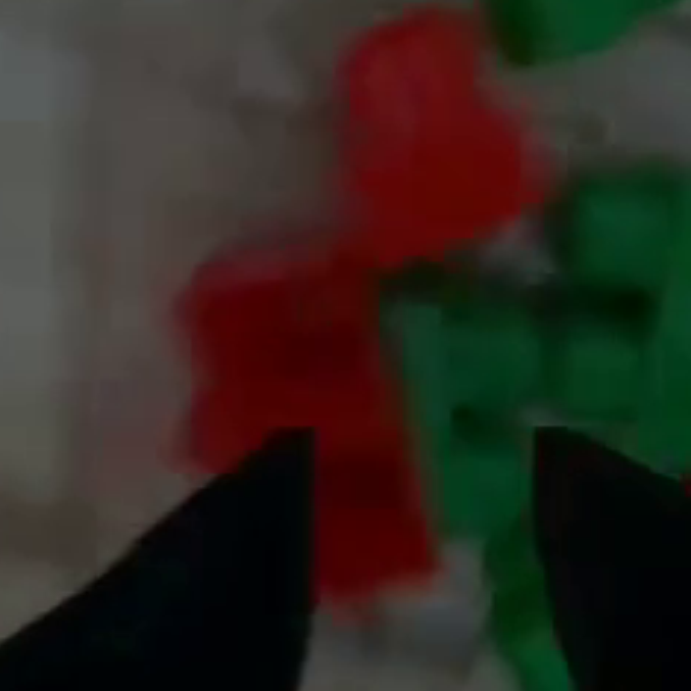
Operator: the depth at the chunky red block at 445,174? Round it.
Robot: 0.16 m
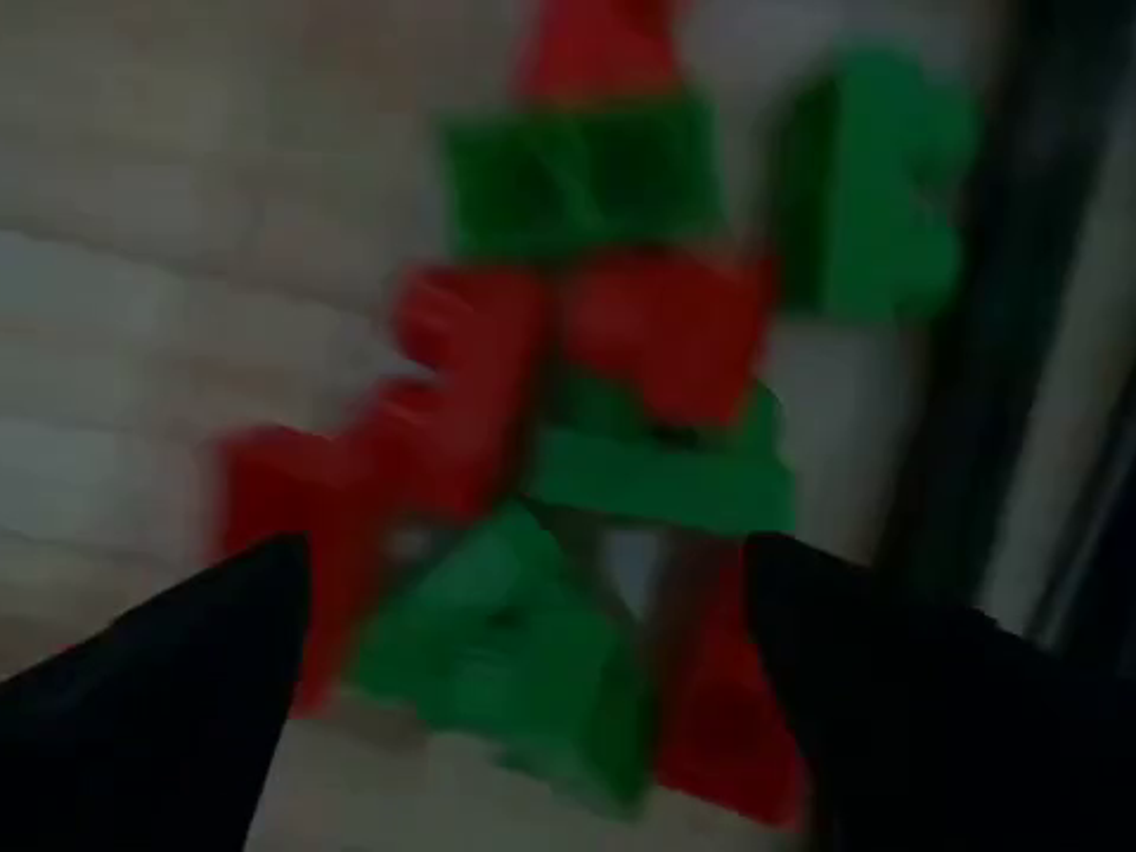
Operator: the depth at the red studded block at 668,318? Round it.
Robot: 0.18 m
